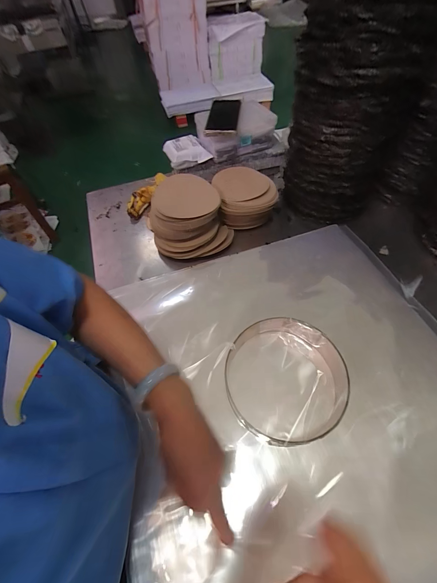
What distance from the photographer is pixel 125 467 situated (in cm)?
29.6

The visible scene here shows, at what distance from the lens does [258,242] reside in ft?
1.918

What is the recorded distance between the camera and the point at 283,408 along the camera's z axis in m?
0.422

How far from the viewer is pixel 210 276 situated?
53.9cm

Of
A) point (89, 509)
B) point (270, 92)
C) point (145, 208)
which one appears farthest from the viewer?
point (270, 92)

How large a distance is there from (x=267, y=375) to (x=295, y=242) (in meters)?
0.311

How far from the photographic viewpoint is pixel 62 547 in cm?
19.3

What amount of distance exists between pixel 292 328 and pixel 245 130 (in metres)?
0.475

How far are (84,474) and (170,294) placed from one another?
1.123ft

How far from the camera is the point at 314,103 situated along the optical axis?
1.445 ft

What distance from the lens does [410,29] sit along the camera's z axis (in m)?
0.358

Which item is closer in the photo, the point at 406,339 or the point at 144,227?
the point at 406,339

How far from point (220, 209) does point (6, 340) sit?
0.466m

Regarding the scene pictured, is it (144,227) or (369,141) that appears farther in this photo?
(144,227)

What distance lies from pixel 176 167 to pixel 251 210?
224mm

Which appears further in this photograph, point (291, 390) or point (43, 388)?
point (291, 390)

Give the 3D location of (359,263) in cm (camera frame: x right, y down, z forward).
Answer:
(31.0, -6.1, 55.2)

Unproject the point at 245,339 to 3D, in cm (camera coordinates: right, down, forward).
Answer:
(4.8, 8.5, 44.7)

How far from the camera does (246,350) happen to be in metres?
0.450

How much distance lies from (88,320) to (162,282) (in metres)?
0.222

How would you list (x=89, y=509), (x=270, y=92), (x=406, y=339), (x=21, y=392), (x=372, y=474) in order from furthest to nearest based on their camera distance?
(x=270, y=92), (x=406, y=339), (x=372, y=474), (x=89, y=509), (x=21, y=392)

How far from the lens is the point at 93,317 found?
1.069 ft

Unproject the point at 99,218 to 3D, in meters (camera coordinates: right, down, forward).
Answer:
(-0.317, -0.196, 0.669)
